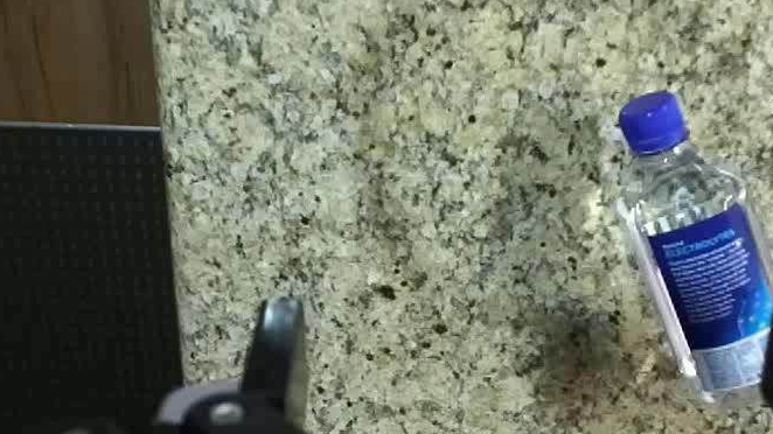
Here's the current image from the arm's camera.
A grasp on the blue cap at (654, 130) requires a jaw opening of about 3 centimetres.
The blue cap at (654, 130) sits 43 centimetres from the camera.
